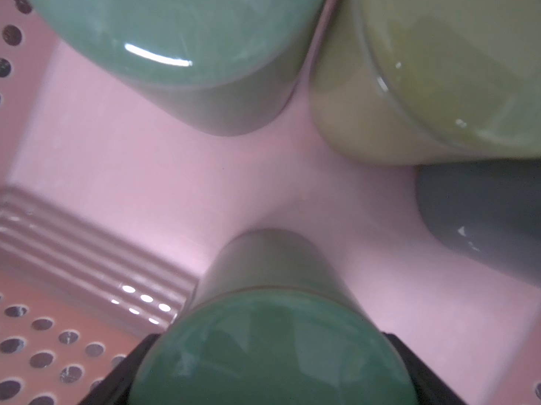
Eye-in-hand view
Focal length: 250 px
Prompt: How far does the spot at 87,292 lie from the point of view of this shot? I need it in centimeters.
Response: It's roughly 14.9 centimeters from the lens.

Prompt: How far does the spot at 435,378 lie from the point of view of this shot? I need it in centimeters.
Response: It's roughly 7.0 centimeters from the lens.

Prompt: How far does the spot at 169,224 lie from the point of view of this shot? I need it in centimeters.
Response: It's roughly 14.6 centimeters from the lens.

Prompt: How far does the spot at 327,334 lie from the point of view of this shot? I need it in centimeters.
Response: It's roughly 6.1 centimeters from the lens.

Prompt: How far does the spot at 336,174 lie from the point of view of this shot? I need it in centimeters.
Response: It's roughly 14.3 centimeters from the lens.

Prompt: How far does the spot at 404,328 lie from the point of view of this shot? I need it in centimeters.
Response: It's roughly 15.2 centimeters from the lens.

